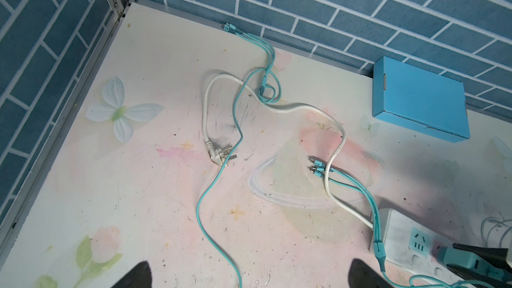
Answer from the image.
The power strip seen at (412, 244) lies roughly 14.1 inches from the fingertips.
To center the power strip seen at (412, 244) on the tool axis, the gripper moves 10.3 inches to the right and 7.2 inches down.
